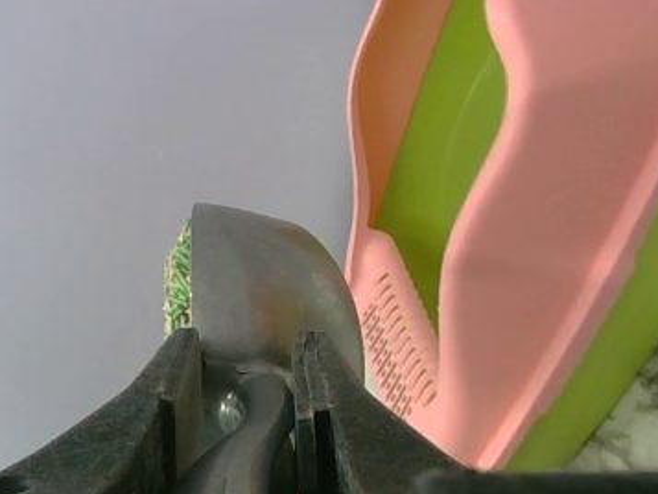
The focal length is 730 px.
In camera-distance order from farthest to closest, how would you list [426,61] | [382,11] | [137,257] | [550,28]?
[137,257] → [426,61] → [382,11] → [550,28]

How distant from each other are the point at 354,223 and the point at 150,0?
405mm

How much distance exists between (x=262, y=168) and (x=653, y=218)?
589mm

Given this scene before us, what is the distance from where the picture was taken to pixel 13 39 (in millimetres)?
776

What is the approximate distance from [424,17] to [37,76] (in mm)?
469

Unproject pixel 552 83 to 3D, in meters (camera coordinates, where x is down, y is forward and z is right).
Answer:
(-0.067, 0.305, 0.091)

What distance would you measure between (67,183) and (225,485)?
2.566 feet

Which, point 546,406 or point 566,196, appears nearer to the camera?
point 566,196

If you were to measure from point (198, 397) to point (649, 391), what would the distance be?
375 mm

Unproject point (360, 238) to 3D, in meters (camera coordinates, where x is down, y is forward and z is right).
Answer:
(-0.007, 0.602, 0.025)

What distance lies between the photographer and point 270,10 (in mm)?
850

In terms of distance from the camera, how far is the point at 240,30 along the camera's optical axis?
2.763 ft

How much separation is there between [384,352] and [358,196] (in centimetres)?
12.6

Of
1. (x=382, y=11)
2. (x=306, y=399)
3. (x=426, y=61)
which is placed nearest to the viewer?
(x=306, y=399)

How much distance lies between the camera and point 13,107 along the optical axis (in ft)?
2.560

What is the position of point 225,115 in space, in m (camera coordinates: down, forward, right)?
(-0.154, 0.845, -0.121)

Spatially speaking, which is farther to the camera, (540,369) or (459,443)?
(459,443)

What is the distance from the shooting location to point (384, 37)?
0.522 m

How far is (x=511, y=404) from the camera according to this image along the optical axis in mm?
392

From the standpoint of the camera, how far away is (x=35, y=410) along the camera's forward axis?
810 millimetres

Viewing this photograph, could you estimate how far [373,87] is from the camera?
0.544m

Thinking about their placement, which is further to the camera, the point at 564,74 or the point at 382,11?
the point at 382,11

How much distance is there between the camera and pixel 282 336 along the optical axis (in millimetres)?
154
